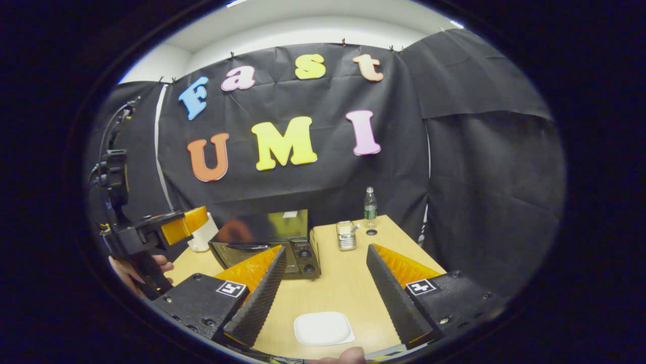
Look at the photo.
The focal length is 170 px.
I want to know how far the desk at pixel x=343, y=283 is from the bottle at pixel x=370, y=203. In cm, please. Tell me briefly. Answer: Around 43 centimetres, point to point.
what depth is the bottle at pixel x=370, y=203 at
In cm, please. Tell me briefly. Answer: Close to 73 centimetres.
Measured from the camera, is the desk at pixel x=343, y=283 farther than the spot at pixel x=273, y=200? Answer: no
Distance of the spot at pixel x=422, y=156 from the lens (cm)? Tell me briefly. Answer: Maybe 92 centimetres.
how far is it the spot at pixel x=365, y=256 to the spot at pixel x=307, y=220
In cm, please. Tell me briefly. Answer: 26 centimetres or so.
